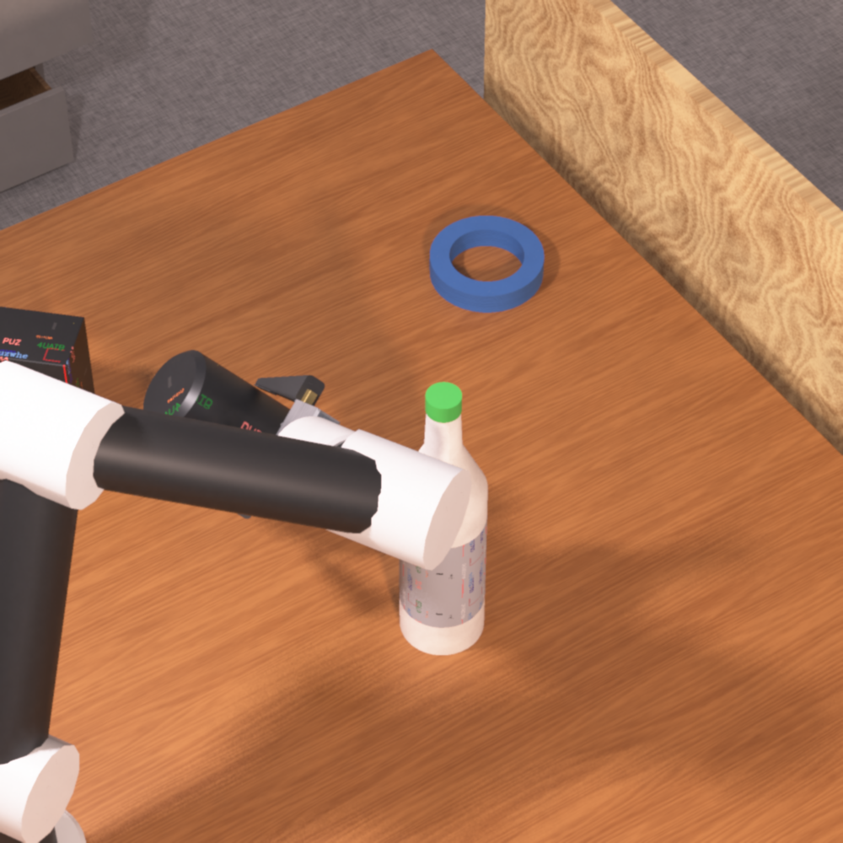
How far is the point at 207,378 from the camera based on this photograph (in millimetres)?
2204

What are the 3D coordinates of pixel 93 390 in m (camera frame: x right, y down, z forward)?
(-0.308, -0.029, 2.454)

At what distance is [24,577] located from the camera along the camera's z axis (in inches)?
76.42

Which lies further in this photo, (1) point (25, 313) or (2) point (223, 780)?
(1) point (25, 313)

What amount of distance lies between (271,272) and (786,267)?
1.701 ft

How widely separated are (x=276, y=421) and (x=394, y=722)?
0.284 meters

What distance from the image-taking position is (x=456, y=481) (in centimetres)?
200.7

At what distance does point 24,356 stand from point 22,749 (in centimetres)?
45.8

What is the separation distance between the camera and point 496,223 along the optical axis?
2662mm

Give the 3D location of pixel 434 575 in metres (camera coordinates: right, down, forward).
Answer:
(0.011, 0.132, 2.241)

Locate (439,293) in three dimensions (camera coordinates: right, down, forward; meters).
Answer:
(0.018, -0.129, 2.627)

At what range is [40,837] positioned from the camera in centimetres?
205.8

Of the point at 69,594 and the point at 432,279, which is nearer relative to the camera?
the point at 69,594

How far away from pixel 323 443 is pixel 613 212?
0.926 metres

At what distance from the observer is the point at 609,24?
2.686 metres

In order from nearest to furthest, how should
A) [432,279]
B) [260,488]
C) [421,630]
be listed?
[260,488] < [421,630] < [432,279]

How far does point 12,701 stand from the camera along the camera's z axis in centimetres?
199.2

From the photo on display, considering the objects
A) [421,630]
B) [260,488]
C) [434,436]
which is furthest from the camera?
[421,630]

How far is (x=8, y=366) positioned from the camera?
1.919 metres

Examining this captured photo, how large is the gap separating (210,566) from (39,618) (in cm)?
44.1

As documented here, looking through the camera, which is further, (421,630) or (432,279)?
(432,279)

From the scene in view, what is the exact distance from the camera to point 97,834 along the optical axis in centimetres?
219.9

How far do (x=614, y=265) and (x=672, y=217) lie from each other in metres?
0.123
